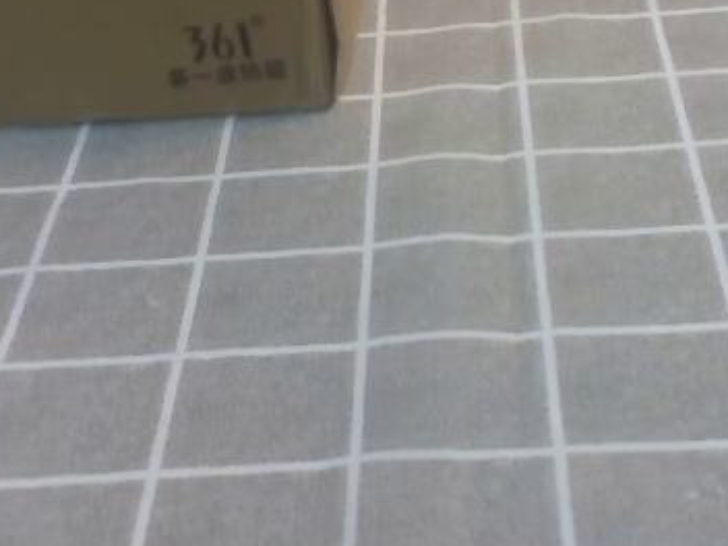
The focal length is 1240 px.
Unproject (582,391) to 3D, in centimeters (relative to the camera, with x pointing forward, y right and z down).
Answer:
(30.2, 5.3, 2.9)

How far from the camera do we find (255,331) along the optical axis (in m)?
0.332

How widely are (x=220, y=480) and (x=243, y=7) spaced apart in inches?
6.16

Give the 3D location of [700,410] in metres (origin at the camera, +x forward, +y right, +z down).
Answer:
(0.294, 0.080, 0.033)

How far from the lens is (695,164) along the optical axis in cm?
36.5

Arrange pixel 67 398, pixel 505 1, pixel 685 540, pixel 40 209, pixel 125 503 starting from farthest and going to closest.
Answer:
pixel 505 1
pixel 40 209
pixel 67 398
pixel 125 503
pixel 685 540

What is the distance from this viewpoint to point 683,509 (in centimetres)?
27.3

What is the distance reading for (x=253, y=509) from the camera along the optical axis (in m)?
0.287

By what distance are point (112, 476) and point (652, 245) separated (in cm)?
15.5

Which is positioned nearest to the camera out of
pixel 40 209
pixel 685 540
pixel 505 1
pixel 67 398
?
pixel 685 540

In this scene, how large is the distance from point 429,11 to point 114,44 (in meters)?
0.117

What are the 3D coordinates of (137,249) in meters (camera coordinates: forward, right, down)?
(0.364, -0.066, -0.007)

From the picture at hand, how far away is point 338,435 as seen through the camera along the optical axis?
0.988 ft

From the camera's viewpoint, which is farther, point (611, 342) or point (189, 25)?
point (189, 25)

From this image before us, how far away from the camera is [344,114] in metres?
0.404

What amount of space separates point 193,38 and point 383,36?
3.06 inches

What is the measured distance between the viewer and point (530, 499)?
0.920ft

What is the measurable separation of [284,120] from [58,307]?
3.96 inches

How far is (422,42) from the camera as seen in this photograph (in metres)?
0.432

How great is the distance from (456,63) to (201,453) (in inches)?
7.07

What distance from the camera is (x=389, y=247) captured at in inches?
13.86

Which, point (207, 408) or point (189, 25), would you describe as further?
point (189, 25)

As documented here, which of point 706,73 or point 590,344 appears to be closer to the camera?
point 590,344
